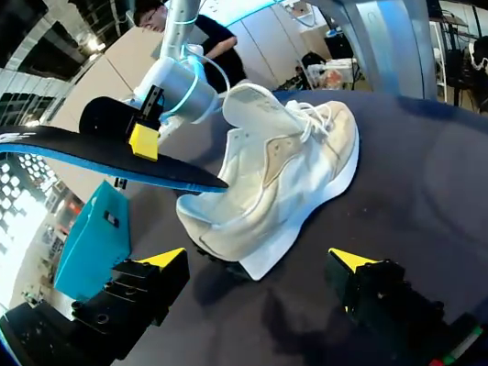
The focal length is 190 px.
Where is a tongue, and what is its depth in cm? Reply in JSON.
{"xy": [252, 109], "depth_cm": 20.1}
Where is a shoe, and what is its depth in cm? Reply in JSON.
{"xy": [291, 155], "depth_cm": 18.5}
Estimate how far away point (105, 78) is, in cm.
142.5
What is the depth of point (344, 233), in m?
0.20
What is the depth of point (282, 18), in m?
2.10
